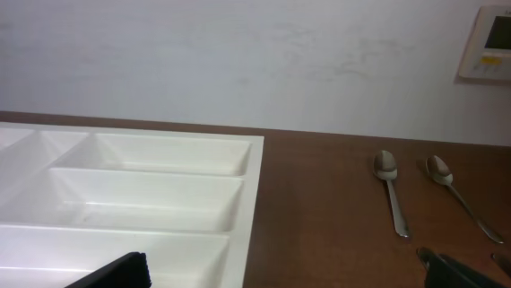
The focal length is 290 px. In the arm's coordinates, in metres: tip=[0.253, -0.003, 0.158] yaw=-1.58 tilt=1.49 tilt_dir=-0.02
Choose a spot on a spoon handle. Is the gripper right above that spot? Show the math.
Spoon handle: at (489, 231)
Where the gripper would land: below the picture
Error right in the picture: about 0.280 m
Error up in the picture: about 0.222 m
Picture right, in the arm's axes = (cos(yaw), sin(yaw)) = (cos(-1.58), sin(-1.58)) = (-0.009, -1.000)
Picture up, in the arm's axes = (-sin(yaw), cos(yaw)) = (1.000, -0.009)
Move = error right * picture right + error up * picture up = 0.280 * (-0.009, -1.000) + 0.222 * (1.000, -0.009) = (0.219, -0.282) m
Target = tip + move = (0.253, -0.003) + (0.219, -0.282) = (0.472, -0.285) m
Length of the move = sqrt(0.219^2 + (-0.282)^2) = 0.357 m
Lined up (within 0.02 m)? 0.357 >= 0.02, so no
